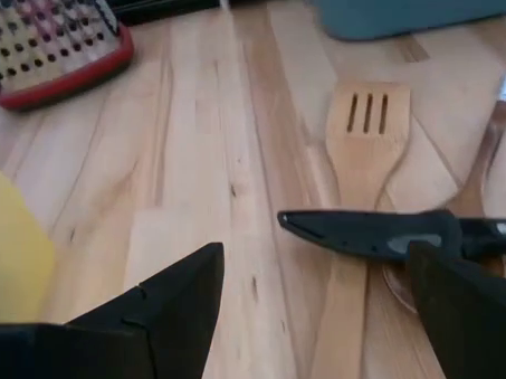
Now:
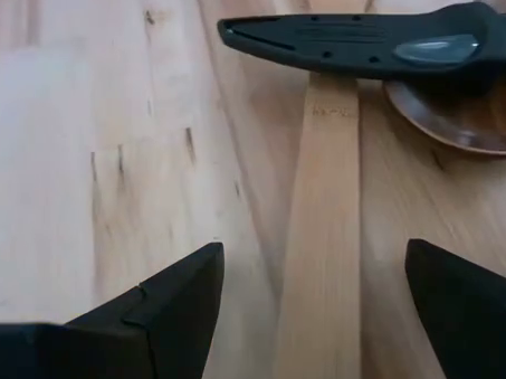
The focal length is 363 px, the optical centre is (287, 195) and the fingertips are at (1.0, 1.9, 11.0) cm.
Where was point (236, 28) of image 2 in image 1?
[290, 218]
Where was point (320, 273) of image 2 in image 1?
out of view
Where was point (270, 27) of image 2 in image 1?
[312, 220]
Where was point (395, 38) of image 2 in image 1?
[389, 234]
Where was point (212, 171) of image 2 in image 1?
[268, 312]
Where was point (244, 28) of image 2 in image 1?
[295, 219]
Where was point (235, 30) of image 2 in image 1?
[289, 220]
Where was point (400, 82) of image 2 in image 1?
[394, 268]
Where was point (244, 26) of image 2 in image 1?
[295, 217]
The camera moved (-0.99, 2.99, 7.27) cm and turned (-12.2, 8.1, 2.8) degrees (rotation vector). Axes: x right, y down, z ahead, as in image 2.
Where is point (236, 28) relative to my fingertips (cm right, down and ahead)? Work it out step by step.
Match in image 1: (290, 218)
Lens distortion: small
With the camera's turn undone = (290, 218) rotated by (12.2, -8.1, -2.8) degrees = (237, 141)
Parallax in y = 141 - 28 = 113 px
Pixels from centre = 141 - 195 = -54 px
Depth = (focal length * move down - pixels from centre * move ahead) / parallax = (363 * 2.99 - (-54) * 7.27) / 113 = (1085.37 - (-392.58)) / 113 = 1477.95 / 113 = 13.1 cm
Right of the camera = (x - centre x) * depth / focal length = (236 - 287) * 13.1 / 363 = -1.8 cm
Down from the camera = (y - centre y) * depth / focal length = (28 - 195) * 13.1 / 363 = -6.0 cm
From the fingertips = (right, down, depth) - fingertips = (-1.8, -6.0, 13.1) - (1.0, 1.9, 11.0) = (-2.8, -7.9, 2.1) cm
Between the fingers? no
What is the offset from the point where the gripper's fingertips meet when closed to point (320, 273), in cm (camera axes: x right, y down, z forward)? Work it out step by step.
Match in image 1: out of view, so can't triangulate
Estimated depth: about 10.9 cm
Right of the camera = (x - centre x) * depth / focal length = (320 - 287) * 10.9 / 363 = 1.0 cm
Down from the camera = (y - centre y) * depth / focal length = (273 - 195) * 10.9 / 363 = 2.3 cm
From the fingertips = (right, down, depth) - fingertips = (1.0, 2.3, 10.9) - (1.0, 1.9, 11.0) = (0.0, 0.4, -0.1) cm
Between the fingers? yes
